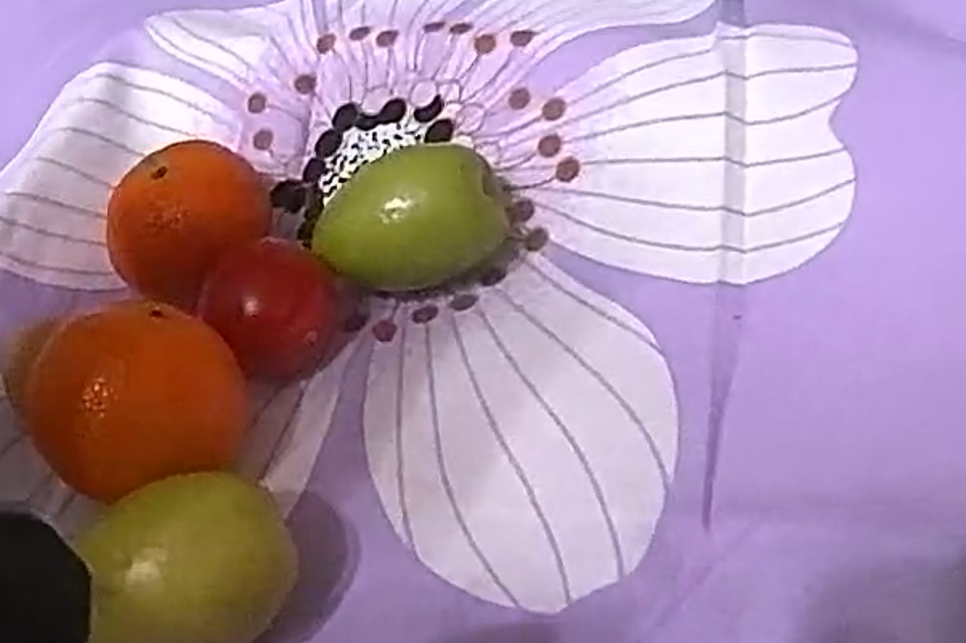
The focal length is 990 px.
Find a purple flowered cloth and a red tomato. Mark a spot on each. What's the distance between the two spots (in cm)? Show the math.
Purple flowered cloth: at (955, 170), depth ≈ 19.3 cm
Red tomato: at (268, 300), depth ≈ 21.8 cm
Offset across the image ≈ 15.7 cm
Depth offset = 21.8 - 19.3 = 2.5 cm
Straight-line distance = √(offset across the image² + depth offset²) = √(15.7² + 2.5²) = 15.9 cm
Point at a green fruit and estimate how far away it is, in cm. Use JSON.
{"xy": [196, 562], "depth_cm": 16.8}
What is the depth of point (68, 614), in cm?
9.0
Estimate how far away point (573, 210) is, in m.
0.234
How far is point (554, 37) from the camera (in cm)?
24.3
